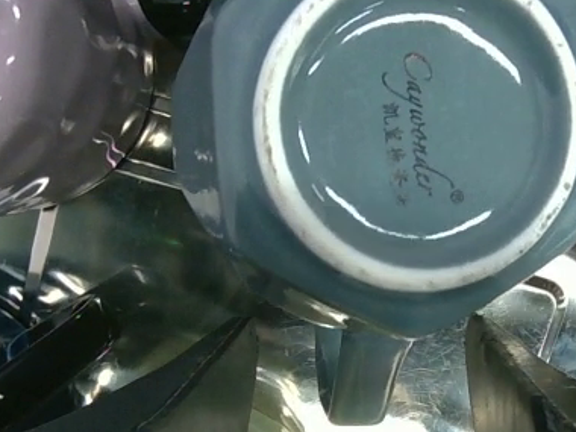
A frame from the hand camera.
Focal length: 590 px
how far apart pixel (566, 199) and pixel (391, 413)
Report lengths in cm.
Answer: 14.3 cm
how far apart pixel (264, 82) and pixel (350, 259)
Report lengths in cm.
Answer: 2.7 cm
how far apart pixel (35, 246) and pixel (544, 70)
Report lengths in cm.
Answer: 16.4 cm
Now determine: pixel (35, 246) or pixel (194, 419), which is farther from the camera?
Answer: pixel (35, 246)
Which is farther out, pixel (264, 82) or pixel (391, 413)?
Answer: pixel (391, 413)
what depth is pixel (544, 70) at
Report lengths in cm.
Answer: 8.1 cm
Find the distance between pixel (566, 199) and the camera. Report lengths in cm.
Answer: 8.3 cm
